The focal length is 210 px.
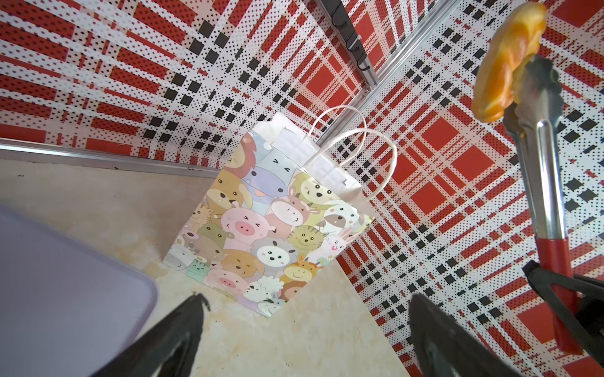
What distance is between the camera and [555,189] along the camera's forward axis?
228 mm

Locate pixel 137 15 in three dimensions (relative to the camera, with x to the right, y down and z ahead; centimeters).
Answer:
(-24.1, -22.8, 30.1)

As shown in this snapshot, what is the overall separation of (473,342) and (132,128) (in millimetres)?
554

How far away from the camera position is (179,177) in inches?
18.56

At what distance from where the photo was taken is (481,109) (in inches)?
8.77

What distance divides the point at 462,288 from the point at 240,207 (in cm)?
65.2

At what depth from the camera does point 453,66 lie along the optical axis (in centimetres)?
61.8

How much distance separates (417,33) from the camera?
64.2 centimetres

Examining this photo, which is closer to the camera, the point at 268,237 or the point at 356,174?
the point at 268,237

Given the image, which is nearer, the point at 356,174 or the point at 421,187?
the point at 421,187

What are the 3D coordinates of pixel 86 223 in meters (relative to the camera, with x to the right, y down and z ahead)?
(-0.312, 0.050, 0.299)

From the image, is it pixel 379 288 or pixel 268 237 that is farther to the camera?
pixel 379 288

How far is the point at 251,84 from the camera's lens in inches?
19.13

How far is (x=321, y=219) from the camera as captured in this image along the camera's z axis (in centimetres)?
28.9

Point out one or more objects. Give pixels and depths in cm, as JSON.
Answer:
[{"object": "lavender tray", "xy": [65, 277], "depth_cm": 25.0}]

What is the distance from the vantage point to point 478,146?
0.580 meters

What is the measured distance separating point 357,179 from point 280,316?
485 millimetres

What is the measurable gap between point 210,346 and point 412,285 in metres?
0.580
